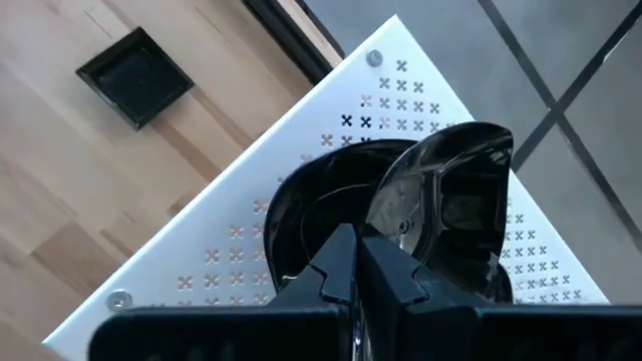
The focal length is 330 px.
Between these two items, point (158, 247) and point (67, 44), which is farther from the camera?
point (67, 44)

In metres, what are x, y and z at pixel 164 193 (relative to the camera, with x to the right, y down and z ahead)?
(-0.145, 0.010, 0.287)

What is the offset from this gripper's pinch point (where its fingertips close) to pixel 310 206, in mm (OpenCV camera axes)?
(-18, -7, 41)

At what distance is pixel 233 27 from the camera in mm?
309

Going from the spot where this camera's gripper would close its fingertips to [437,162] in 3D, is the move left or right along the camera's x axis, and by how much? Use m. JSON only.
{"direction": "right", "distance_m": 0.034}

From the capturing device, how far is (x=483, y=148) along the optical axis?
13.1 centimetres

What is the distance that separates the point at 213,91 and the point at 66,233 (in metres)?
0.170

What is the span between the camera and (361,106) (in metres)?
0.183

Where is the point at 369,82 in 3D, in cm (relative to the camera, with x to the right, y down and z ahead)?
(2.4, -5.6, 18.4)

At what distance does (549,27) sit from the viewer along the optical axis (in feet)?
5.725

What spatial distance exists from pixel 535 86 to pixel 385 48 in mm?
1896

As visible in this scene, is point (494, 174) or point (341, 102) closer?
point (494, 174)

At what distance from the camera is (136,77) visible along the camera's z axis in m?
0.275

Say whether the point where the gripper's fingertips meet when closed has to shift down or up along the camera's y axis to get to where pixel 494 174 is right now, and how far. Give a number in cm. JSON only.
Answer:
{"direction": "up", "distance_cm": 2.1}

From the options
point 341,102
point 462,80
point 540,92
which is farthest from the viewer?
point 540,92

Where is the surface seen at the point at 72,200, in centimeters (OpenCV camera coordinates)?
(-20.9, 1.5, 26.3)

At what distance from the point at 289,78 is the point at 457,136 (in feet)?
0.773

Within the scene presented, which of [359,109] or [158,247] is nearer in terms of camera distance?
[158,247]

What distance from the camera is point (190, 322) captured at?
0.034 metres

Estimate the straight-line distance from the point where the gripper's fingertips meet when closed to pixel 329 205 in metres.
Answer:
0.045

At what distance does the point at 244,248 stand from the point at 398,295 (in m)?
0.112

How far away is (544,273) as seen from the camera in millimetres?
225

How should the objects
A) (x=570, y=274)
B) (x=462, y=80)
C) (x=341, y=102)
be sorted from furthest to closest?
1. (x=462, y=80)
2. (x=570, y=274)
3. (x=341, y=102)

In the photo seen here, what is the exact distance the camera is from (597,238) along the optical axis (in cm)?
182.5

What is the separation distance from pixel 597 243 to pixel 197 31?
7.560 feet

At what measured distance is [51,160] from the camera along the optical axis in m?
0.258

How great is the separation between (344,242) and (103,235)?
26.8cm
